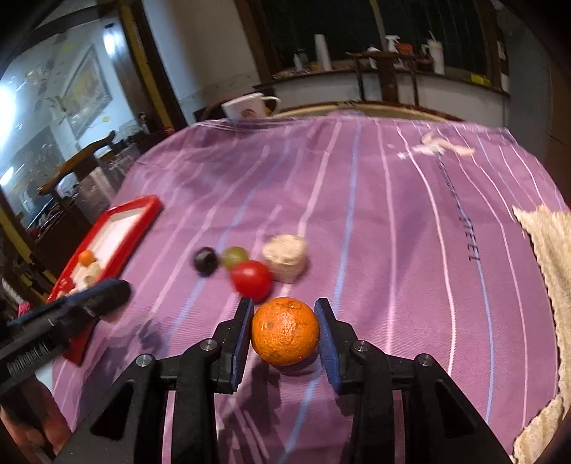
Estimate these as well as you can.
Find the real distance, not the image one, between the spot at (x=366, y=156) and the dimpled orange located at (x=284, y=333). I need it in centimetres. Answer: 29.0 cm
How far into the scene is the dimpled orange located at (x=284, y=333), counting from the camera, in centimetres? Answer: 9.7 cm
Please give distance of the spot at (x=394, y=200) from the spot at (x=161, y=296). I need it in centimetres. Answer: 26.8 cm
Compute the norm of the vector from the red tomato located at (x=250, y=278) to the spot at (x=422, y=204). I need it in centimetres. Answer: 18.2 cm
Which is farther out, the red tomato located at (x=250, y=278) or the spot at (x=145, y=214)? Answer: The spot at (x=145, y=214)
Depth-wise, the spot at (x=335, y=426) or the spot at (x=161, y=296): which comes first? Answer: The spot at (x=335, y=426)
How far does the spot at (x=394, y=200) lie from the point of view of this shot, in centimetres? Answer: 21.2 cm
